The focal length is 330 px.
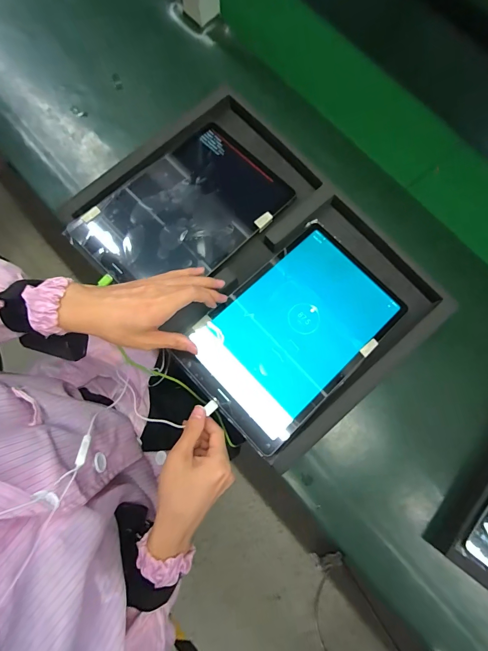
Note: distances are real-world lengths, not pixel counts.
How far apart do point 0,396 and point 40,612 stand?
15.9 centimetres

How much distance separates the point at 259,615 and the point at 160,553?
0.976 m

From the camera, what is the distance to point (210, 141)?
458mm

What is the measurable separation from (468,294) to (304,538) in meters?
0.905

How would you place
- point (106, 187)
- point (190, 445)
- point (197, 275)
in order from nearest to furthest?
point (190, 445), point (197, 275), point (106, 187)

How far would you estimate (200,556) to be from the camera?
1.023 metres

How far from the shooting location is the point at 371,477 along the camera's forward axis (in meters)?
0.398

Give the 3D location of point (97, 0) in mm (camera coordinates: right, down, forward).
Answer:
(-230, -508, 516)

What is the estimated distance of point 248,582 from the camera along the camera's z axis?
1.021 meters

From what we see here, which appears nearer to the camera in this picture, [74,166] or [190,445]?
[190,445]

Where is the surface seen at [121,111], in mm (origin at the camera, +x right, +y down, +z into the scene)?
(-185, -324, 500)

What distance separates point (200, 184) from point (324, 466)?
15.61 inches

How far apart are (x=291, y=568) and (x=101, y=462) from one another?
0.959 m

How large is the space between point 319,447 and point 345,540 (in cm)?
10.7

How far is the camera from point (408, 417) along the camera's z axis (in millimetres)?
419

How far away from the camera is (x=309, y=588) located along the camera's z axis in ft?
3.299

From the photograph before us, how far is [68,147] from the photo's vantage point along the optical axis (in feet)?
1.613

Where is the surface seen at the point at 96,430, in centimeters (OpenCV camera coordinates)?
(-15.0, 10.7, 33.6)

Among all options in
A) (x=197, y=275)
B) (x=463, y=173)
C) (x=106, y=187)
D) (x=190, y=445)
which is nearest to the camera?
(x=190, y=445)

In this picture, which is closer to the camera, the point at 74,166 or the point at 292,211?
the point at 292,211

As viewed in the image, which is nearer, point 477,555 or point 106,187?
point 477,555

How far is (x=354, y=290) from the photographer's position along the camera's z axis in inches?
16.56

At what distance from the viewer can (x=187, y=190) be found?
442 millimetres
